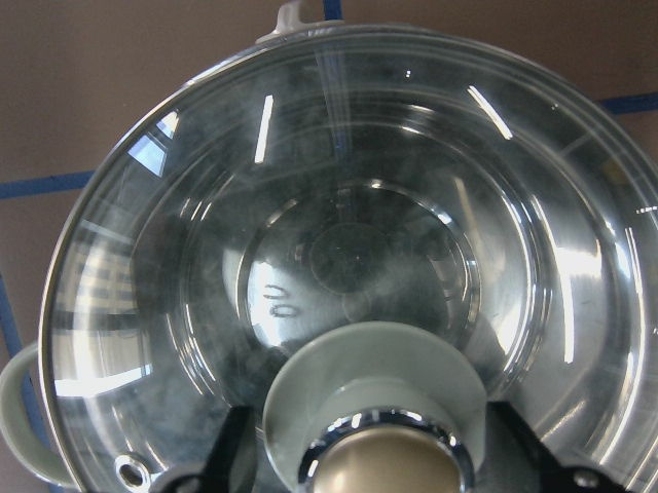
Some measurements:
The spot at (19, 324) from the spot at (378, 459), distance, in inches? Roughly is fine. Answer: 12 inches
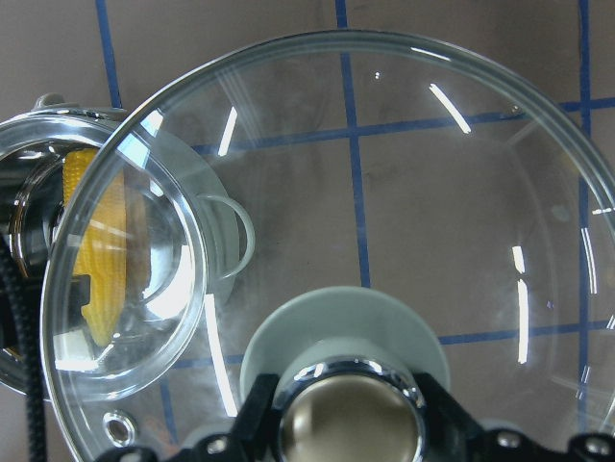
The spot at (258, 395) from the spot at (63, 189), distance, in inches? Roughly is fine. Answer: 14 inches
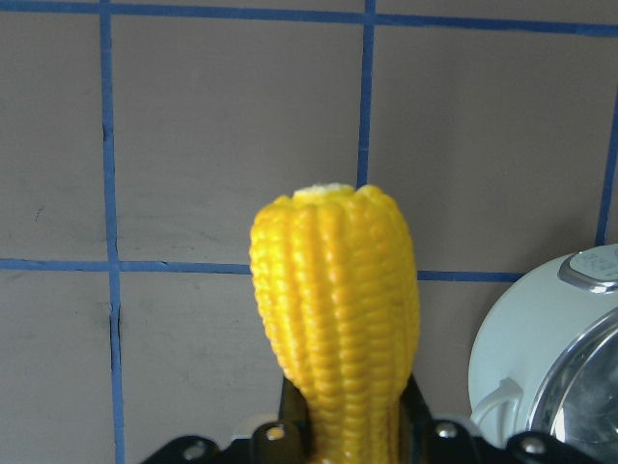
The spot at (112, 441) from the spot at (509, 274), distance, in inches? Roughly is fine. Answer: 18 inches
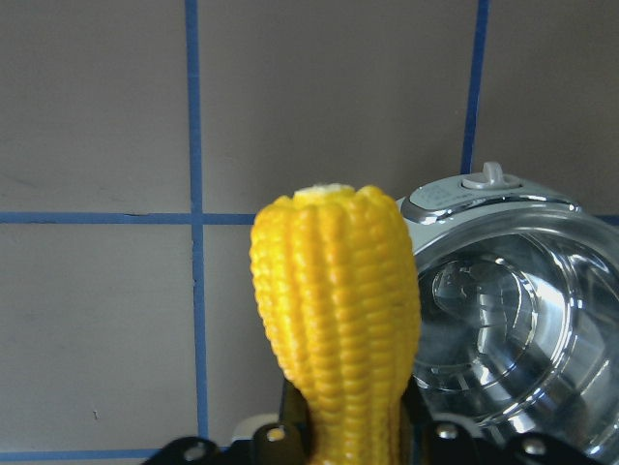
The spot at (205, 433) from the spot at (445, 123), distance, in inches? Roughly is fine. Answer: 15 inches
